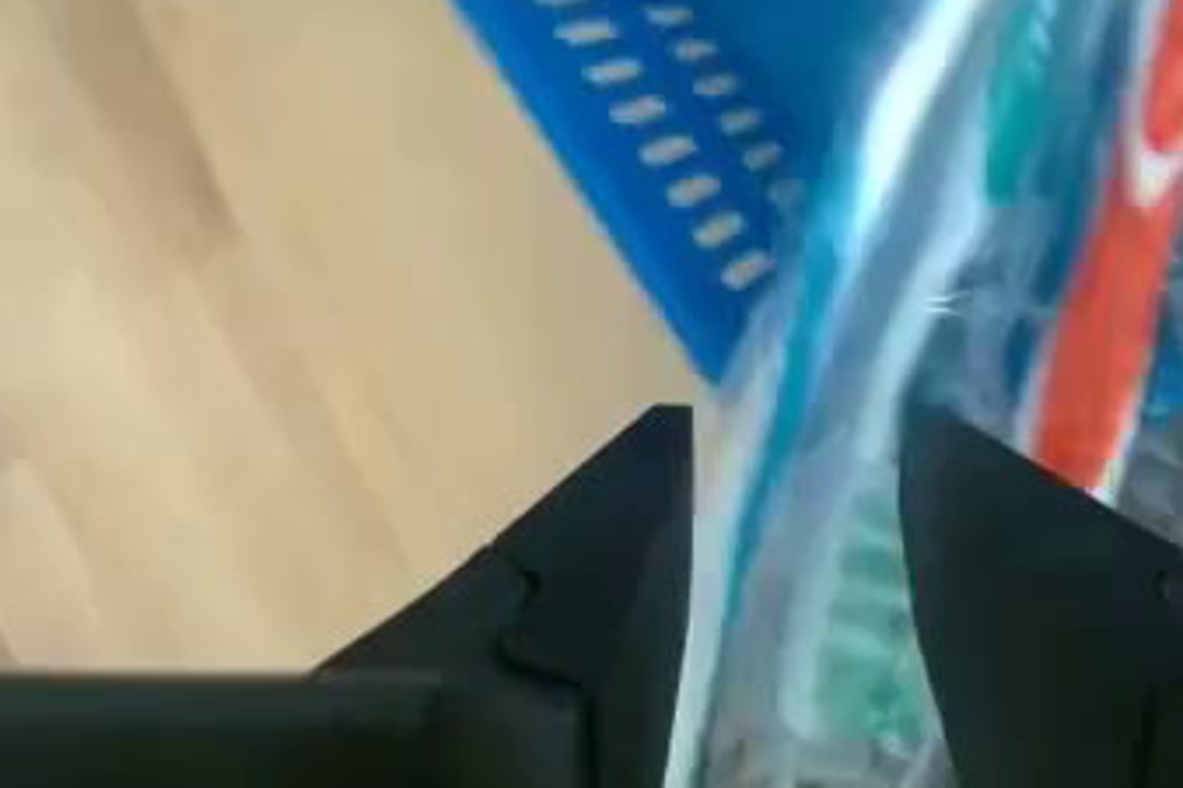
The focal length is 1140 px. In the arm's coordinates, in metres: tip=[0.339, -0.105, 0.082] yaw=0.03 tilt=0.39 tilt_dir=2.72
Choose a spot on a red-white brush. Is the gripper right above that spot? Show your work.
Red-white brush: at (1160, 75)
Going straight down, the gripper lands at: (862, 394)
Error right in the picture ≈ 0.028 m
Error up in the picture ≈ 0.035 m
Picture right, in the arm's axes = (cos(yaw), sin(yaw)) = (cos(0.03), sin(0.03)) = (1.000, 0.030)
Picture up, in the arm's axes = (-sin(yaw), cos(yaw)) = (-0.030, 1.000)
Move = error right × picture right + error up × picture up = 0.028 × (1.000, 0.030) + 0.035 × (-0.030, 1.000) = (0.027, 0.036) m
New position = tip + move = (0.339, -0.105) + (0.027, 0.036) = (0.366, -0.069) m
Distance to move = √(0.027² + 0.036²) = 0.045 m
Lined up (within 0.02 m)? 0.045 ≥ 0.02, so no
